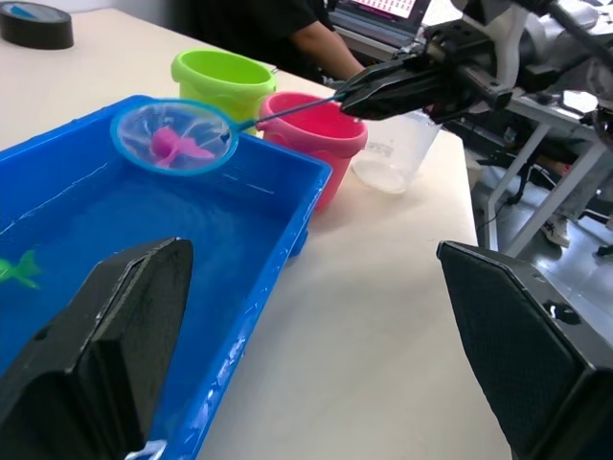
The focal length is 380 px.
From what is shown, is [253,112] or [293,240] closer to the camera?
[293,240]

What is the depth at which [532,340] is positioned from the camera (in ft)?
0.216

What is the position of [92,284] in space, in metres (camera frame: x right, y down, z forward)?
(-0.037, 0.009, 0.067)

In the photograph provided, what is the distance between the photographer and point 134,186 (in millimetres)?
318

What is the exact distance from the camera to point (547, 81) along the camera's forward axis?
25.8cm

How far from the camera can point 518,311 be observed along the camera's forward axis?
0.227 feet

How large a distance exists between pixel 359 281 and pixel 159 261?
25.1 centimetres

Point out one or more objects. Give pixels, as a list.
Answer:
- pink bucket [316, 128]
- transparent cup [392, 153]

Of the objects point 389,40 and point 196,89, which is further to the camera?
point 389,40

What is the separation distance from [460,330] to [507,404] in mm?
24

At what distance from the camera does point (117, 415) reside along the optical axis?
0.063 meters

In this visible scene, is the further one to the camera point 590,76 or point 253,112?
point 253,112

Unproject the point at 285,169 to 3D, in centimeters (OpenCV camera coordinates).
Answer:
(-1.3, -5.3, 31.1)

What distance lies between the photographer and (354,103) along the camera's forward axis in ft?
0.891

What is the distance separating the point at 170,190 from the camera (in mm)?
329

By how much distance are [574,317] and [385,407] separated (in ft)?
0.619

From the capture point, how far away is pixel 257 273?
28.7 cm

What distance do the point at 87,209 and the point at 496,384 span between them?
11.56 inches
